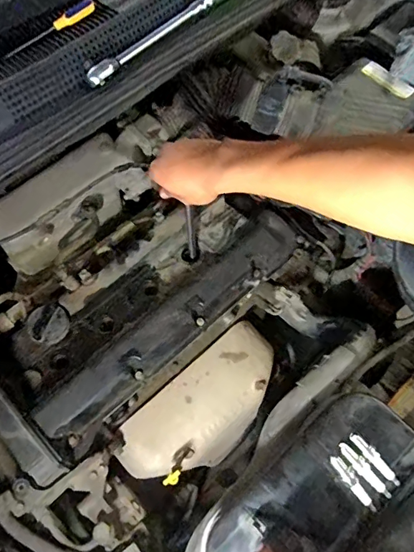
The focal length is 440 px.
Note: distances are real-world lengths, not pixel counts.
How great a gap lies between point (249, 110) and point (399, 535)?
0.679 m

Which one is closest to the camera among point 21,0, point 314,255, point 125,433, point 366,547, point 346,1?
point 366,547

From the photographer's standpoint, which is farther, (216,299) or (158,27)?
(216,299)

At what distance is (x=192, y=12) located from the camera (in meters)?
0.621

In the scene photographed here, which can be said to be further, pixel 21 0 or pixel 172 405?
pixel 172 405

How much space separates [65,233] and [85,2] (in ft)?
1.109

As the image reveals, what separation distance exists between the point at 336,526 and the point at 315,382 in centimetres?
18.8

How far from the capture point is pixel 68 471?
23.88 inches

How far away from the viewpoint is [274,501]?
0.500 meters

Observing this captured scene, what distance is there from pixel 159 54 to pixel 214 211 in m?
0.255

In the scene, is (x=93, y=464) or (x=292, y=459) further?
(x=93, y=464)

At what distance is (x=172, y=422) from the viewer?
705mm

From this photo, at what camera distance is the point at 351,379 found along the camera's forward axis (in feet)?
2.016

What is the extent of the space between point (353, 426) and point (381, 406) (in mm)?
44

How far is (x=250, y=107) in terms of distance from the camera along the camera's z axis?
0.811 metres

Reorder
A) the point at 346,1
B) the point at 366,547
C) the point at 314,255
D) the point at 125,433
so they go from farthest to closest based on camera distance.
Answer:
the point at 346,1
the point at 314,255
the point at 125,433
the point at 366,547

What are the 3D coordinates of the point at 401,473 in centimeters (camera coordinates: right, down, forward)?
(22.4, 22.7, 51.6)

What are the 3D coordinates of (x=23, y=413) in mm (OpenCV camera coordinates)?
(-255, 191, 598)

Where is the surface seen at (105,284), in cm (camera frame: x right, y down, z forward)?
(-16.3, 1.4, 70.3)

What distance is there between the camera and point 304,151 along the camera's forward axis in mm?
427

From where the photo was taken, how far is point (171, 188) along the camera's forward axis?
565mm

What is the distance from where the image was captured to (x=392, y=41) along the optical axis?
869mm

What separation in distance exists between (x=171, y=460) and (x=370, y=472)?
12.42 inches
